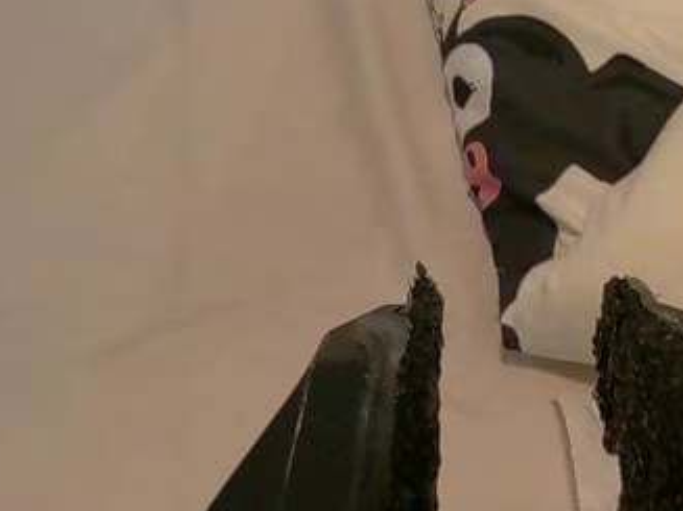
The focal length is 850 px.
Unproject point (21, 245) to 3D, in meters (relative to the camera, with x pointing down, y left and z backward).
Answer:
(-0.006, 0.187, -0.524)

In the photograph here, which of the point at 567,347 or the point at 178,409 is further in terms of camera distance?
the point at 178,409

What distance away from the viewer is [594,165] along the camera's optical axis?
0.388m

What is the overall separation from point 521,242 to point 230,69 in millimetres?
254

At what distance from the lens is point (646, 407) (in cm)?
8.8

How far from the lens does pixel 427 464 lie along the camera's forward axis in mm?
79

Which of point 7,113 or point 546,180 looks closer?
point 546,180

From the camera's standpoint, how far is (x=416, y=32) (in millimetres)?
536

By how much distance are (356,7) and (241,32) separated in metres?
0.081

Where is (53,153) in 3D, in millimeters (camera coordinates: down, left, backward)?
(-65, 182, -564)

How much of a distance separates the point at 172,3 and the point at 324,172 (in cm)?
22.1

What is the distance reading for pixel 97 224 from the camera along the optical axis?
1.701 ft

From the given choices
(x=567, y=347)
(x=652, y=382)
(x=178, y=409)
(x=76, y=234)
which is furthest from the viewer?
(x=76, y=234)

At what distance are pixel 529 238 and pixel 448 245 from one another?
5.2cm

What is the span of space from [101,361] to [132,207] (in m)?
0.102

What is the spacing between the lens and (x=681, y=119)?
35.1cm

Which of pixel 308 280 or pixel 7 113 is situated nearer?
pixel 308 280

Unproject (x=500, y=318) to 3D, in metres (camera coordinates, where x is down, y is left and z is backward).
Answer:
(0.031, -0.078, -0.408)

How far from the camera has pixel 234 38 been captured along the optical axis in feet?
1.917

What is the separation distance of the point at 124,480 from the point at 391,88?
0.873 feet

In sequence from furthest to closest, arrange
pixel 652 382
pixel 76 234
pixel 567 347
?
1. pixel 76 234
2. pixel 567 347
3. pixel 652 382

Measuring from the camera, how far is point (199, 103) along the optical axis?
1.826ft

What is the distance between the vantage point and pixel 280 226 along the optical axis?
0.480 metres
